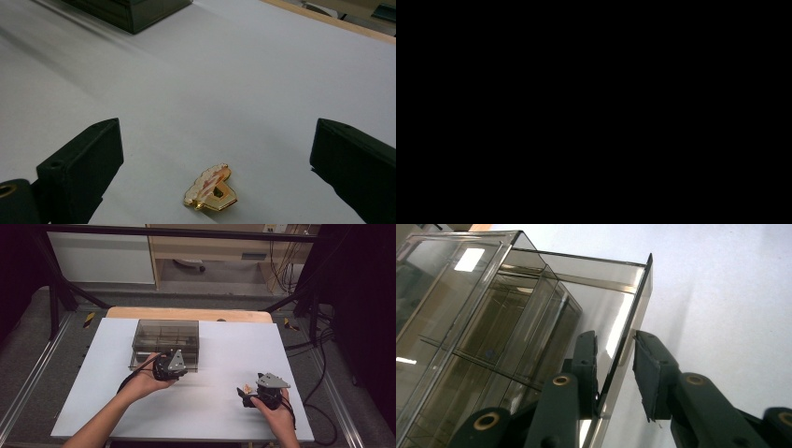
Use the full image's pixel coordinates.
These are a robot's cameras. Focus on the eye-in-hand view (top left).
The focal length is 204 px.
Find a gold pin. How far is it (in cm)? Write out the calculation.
Pixel: (212, 187)
Edges: (185, 204), (226, 183)
Size in the image = sqrt((226 - 185)^2 + (204 - 183)^2) = 46 px
True size: about 3.0 cm
Depth = focal length * true size / size in the image = 204 * 3.0 / 46 = 13.3 cm
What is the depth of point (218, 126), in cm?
17.3
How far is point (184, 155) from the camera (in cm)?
15.3
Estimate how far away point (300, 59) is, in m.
0.251
